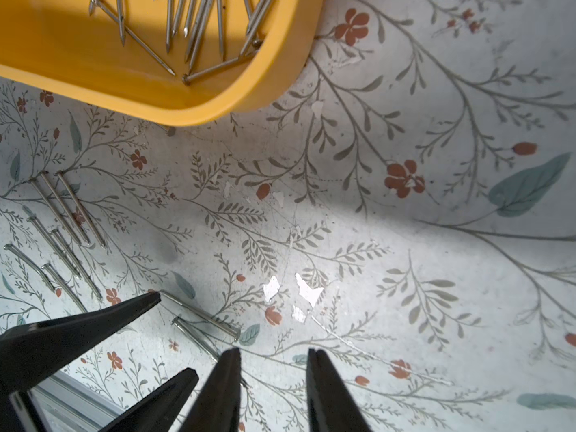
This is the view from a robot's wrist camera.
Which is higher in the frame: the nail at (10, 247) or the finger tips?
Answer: the nail at (10, 247)
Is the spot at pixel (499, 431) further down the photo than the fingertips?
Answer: yes
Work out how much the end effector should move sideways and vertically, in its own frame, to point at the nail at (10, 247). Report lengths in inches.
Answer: left 11.3 in, down 3.1 in
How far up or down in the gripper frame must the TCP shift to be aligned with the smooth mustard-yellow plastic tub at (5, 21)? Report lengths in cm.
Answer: up 11.2 cm
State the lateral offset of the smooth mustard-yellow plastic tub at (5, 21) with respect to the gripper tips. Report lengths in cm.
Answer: left 19.3 cm
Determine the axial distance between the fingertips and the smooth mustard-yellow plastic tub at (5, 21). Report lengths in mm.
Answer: 162 mm
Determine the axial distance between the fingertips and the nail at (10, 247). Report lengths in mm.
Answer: 179 mm
